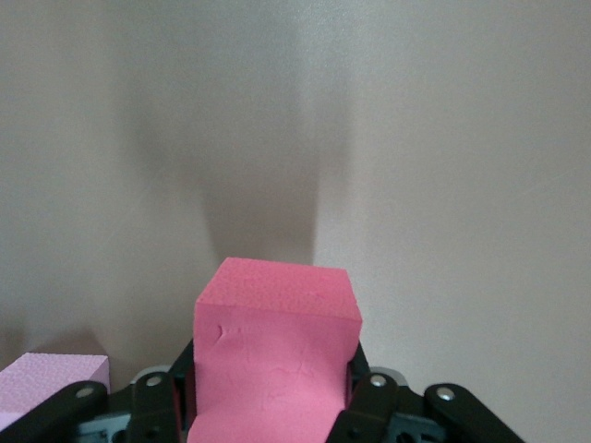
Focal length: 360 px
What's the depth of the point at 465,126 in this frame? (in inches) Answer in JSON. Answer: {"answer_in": 9.2}
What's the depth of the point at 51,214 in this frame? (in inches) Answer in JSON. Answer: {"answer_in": 9.4}
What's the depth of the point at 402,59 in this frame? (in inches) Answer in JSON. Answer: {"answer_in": 8.8}
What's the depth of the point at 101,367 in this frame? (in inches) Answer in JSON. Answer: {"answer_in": 9.8}
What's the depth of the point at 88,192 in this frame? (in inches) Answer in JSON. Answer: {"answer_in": 9.3}
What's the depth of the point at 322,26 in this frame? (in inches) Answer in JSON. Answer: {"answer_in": 8.6}
